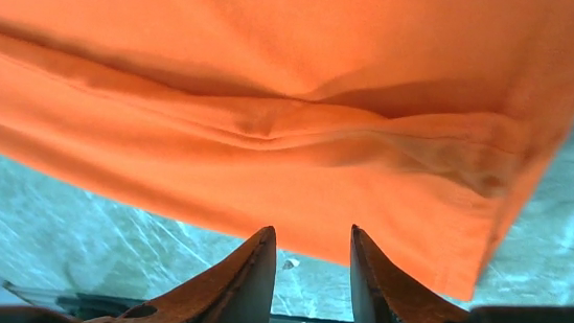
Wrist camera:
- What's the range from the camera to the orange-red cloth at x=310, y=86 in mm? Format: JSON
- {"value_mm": 147}
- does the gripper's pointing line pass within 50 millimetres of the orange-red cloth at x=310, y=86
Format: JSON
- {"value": true}
